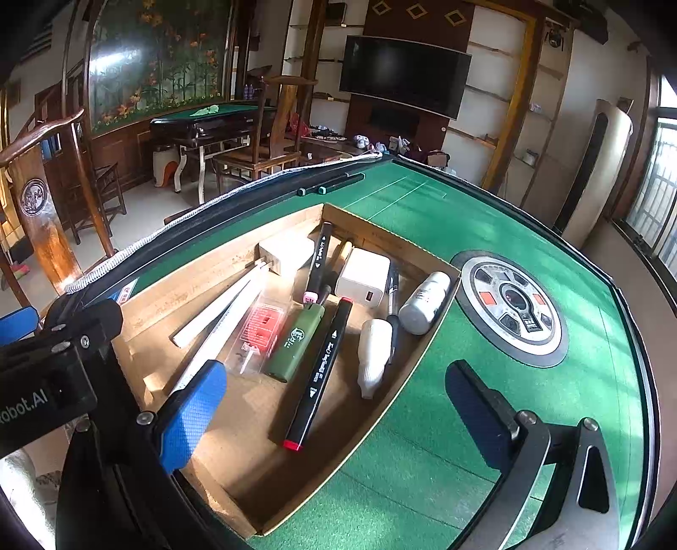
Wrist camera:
- Do you see a green mahjong table anywhere? True or false?
= true
- So how far away from us is the green lighter in this picture in millimeters? Digits only. If it isn't there, say "not visible".
= 200
- Give the pixel coordinates of an open cardboard box. If it isn't there, say "not visible".
= (292, 224)
